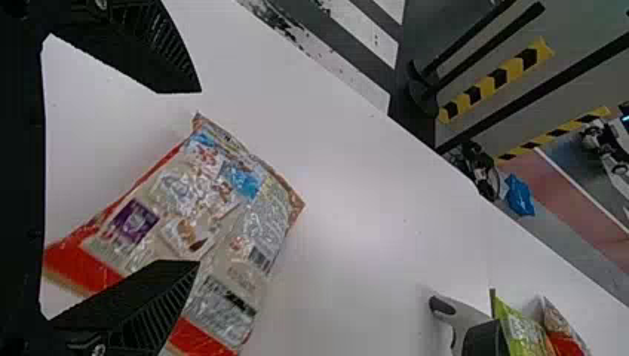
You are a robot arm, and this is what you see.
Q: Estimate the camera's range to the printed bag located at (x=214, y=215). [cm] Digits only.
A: 30.8
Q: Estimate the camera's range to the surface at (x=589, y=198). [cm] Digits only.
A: 373.5
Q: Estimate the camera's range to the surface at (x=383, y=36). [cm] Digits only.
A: 257.3
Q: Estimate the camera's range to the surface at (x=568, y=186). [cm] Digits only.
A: 358.7
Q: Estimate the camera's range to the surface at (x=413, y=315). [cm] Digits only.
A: 45.5
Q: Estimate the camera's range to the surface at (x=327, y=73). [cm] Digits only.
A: 59.3
